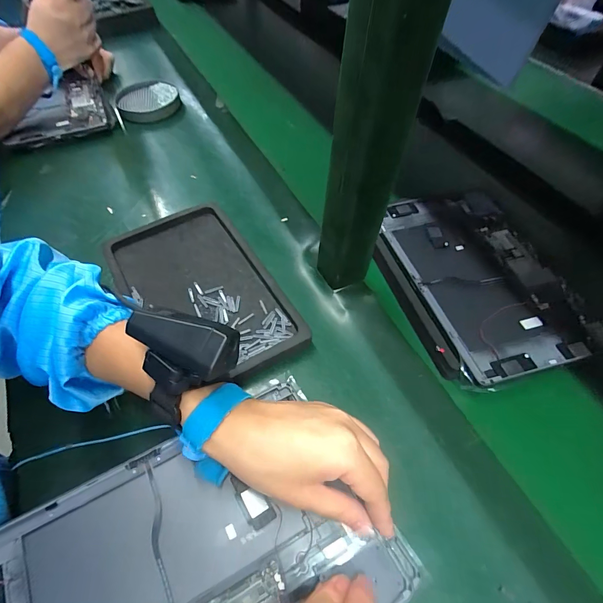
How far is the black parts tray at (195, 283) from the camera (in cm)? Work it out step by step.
Opposite edges: (149, 224), (258, 368)
Physical span ≈ 20.4 cm
Span in pixels = √((258 − 149)² + (368 − 224)²) = 181 px
Focal length ≈ 340 px
Distance from the camera = focal length × physical span / span in pixels = 340 × 20.4 / 181 = 38.3 cm
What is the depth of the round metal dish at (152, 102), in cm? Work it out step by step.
Opposite edges: (116, 109), (179, 94)
Physical span ≈ 11.5 cm
Span in pixels = √((179 − 116)² + (109 − 94)²) = 65 px
Distance from the camera = focal length × physical span / span in pixels = 340 × 11.5 / 65 = 60.2 cm
